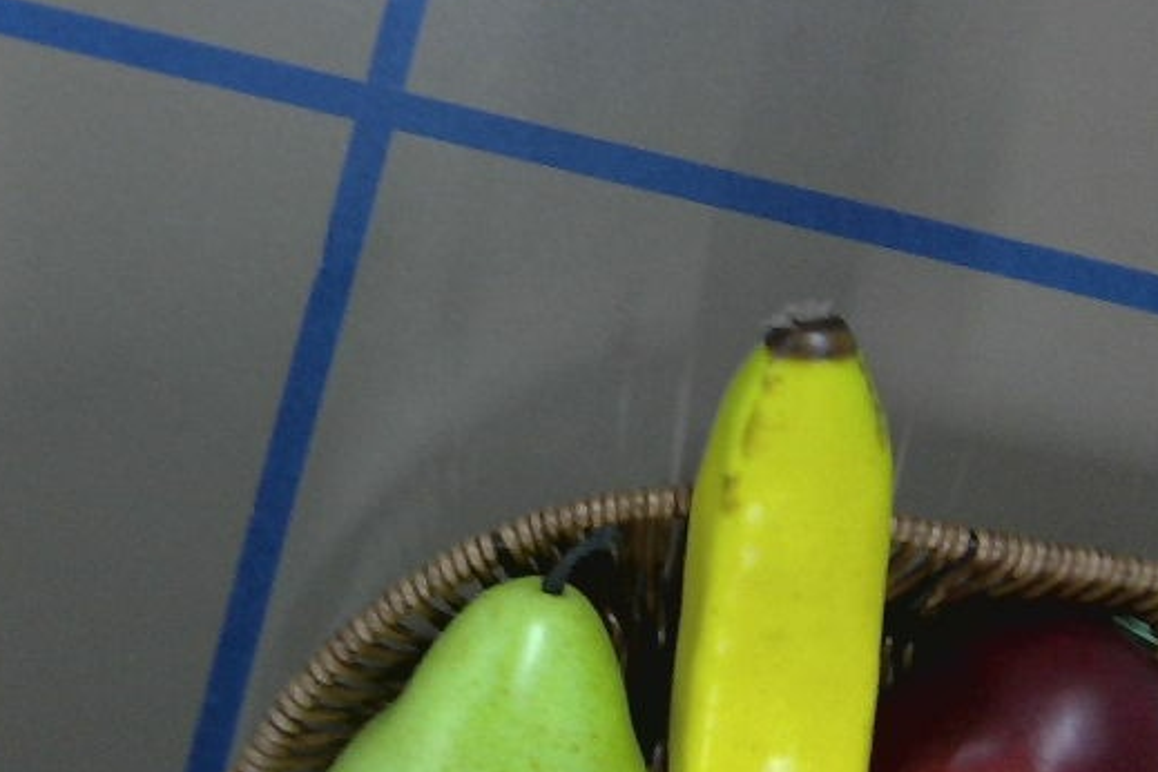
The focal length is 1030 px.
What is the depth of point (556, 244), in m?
0.27
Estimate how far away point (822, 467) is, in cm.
18.8
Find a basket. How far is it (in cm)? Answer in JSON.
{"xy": [942, 563], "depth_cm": 23.0}
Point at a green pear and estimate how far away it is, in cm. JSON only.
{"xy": [500, 761], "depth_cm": 20.0}
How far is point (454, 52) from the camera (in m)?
0.26
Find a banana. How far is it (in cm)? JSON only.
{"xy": [788, 529], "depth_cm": 18.9}
